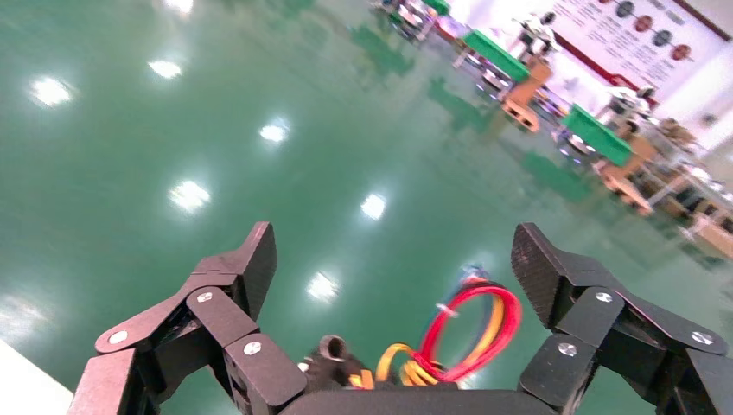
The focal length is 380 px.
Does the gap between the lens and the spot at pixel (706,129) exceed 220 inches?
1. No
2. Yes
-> 1
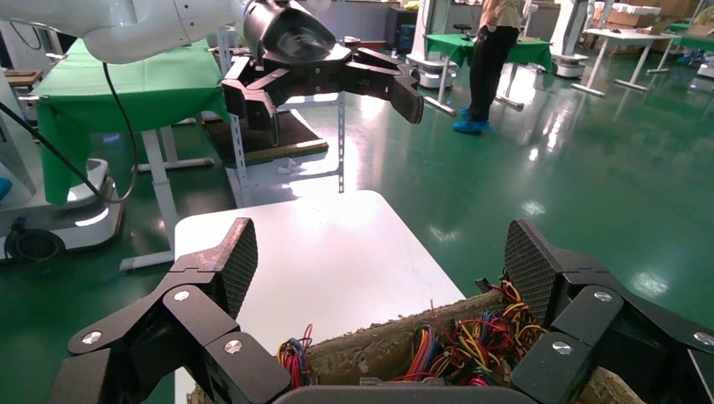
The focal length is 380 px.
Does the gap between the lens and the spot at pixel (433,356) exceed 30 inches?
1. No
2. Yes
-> 1
